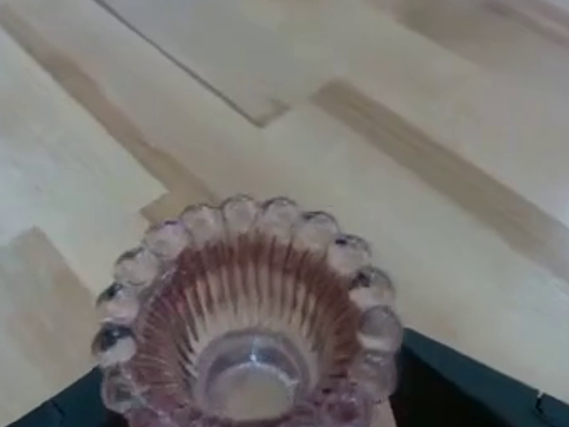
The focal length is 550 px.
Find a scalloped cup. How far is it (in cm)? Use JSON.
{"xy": [245, 345], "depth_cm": 10.0}
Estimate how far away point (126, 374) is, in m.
0.080
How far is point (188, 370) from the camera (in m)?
0.094
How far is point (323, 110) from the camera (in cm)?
21.1
